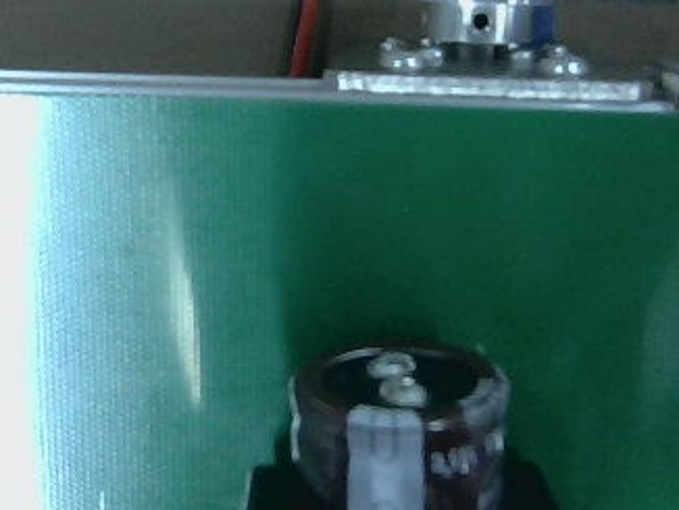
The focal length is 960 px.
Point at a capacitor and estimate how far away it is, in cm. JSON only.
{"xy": [396, 438], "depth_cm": 12.3}
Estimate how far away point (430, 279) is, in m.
0.16
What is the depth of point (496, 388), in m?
0.13
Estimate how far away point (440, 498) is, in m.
0.12
